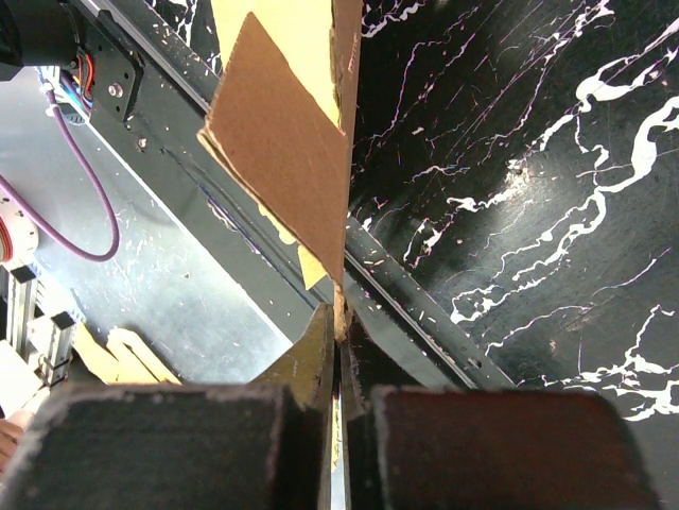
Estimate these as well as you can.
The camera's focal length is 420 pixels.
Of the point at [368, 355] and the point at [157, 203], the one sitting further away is the point at [157, 203].
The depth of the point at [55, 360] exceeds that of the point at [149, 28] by 39.2 centimeters.
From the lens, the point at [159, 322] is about 56.0 centimeters away.
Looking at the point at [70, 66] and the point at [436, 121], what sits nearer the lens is the point at [436, 121].
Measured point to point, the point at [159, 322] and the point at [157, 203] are 18.1 centimeters apart.
